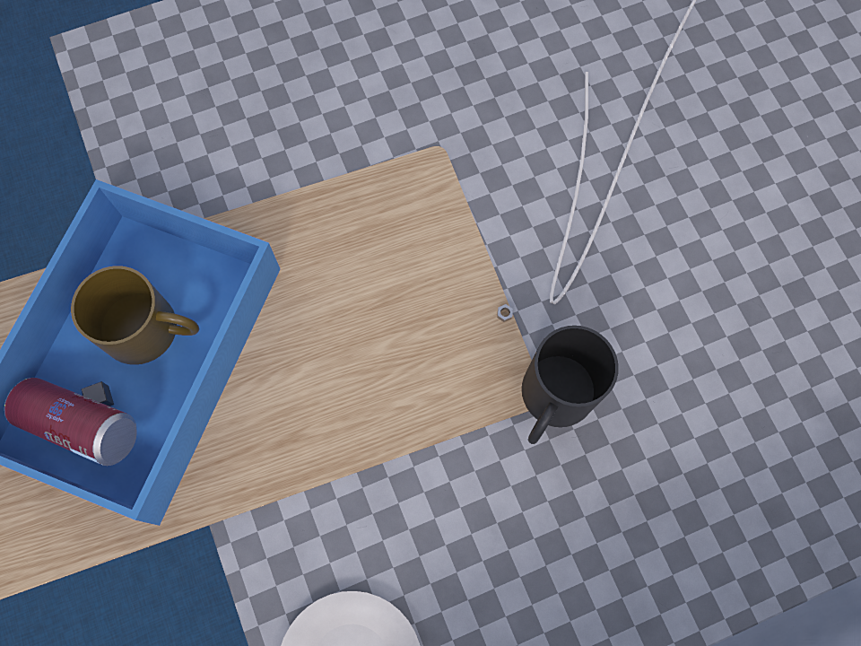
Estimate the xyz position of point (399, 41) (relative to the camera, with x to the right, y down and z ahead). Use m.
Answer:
(-0.038, -0.347, 1.023)

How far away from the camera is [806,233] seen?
952 mm

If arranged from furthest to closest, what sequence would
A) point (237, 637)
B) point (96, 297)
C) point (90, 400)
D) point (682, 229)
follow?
point (237, 637) → point (682, 229) → point (96, 297) → point (90, 400)

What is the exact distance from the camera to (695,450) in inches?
34.45

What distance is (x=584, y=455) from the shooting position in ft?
2.862

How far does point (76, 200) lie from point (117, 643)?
2.905 feet

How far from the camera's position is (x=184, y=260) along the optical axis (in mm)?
927

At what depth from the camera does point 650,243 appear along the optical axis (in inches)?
37.24

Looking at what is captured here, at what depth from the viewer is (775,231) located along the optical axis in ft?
3.123

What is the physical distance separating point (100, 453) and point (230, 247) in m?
0.253

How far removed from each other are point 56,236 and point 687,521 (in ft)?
4.585

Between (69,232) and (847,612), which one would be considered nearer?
(69,232)

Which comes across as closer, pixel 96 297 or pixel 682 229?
pixel 96 297

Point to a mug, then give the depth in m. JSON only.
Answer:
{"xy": [569, 377], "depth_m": 0.891}

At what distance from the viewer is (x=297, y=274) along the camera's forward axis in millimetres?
927

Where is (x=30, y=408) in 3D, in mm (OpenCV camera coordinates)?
(-393, 84, 813)

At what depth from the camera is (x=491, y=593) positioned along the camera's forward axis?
0.829m

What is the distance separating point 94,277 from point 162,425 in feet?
0.550
